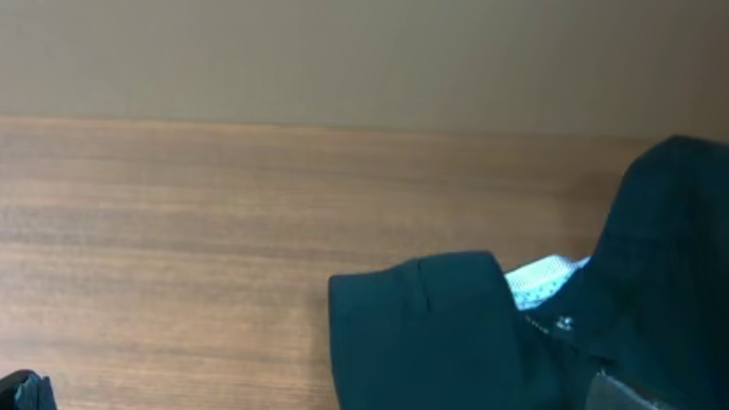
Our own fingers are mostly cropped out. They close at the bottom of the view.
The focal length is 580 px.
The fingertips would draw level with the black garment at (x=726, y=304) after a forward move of 18.7 centimeters.
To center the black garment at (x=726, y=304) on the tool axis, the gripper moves 22.0 centimeters to the right and 11.5 centimeters down.
